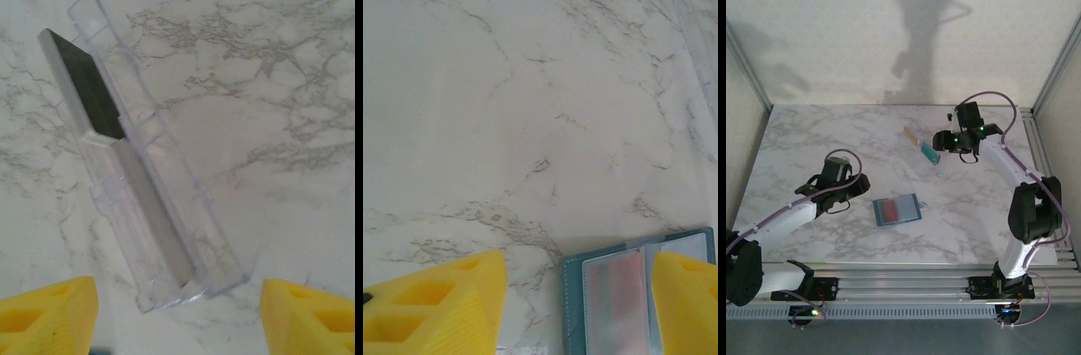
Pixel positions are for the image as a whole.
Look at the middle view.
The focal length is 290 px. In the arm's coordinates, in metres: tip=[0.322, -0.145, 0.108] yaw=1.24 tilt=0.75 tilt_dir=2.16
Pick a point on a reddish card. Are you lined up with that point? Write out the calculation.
Reddish card: at (615, 296)
Spot straight below the gripper: (502, 230)
Error right in the picture ≈ 0.078 m
Error up in the picture ≈ -0.049 m
Picture right, in the arm's axes = (cos(yaw), sin(yaw)) = (cos(1.24), sin(1.24)) = (0.325, 0.946)
Picture up, in the arm's axes = (-sin(yaw), cos(yaw)) = (-0.946, 0.325)
Move = error right × picture right + error up × picture up = 0.078 × (0.325, 0.946) + (-0.049) × (-0.946, 0.325) = (0.072, 0.058) m
Target = tip + move = (0.322, -0.145) + (0.072, 0.058) = (0.394, -0.087) m
Distance to move = √(0.072² + 0.058²) = 0.092 m
Lined up (within 0.02 m)? 0.092 ≥ 0.02, so no
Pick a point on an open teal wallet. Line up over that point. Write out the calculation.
Open teal wallet: at (637, 296)
Spot straight below the gripper: (502, 230)
Error right in the picture ≈ 0.097 m
Error up in the picture ≈ -0.052 m
Picture right, in the arm's axes = (cos(yaw), sin(yaw)) = (cos(1.24), sin(1.24)) = (0.325, 0.946)
Picture up, in the arm's axes = (-sin(yaw), cos(yaw)) = (-0.946, 0.325)
Move = error right × picture right + error up × picture up = 0.097 × (0.325, 0.946) + (-0.052) × (-0.946, 0.325) = (0.081, 0.075) m
Target = tip + move = (0.322, -0.145) + (0.081, 0.075) = (0.403, -0.070) m
Distance to move = √(0.081² + 0.075²) = 0.110 m
Already lined up (within 0.02 m)? 0.110 ≥ 0.02, so no
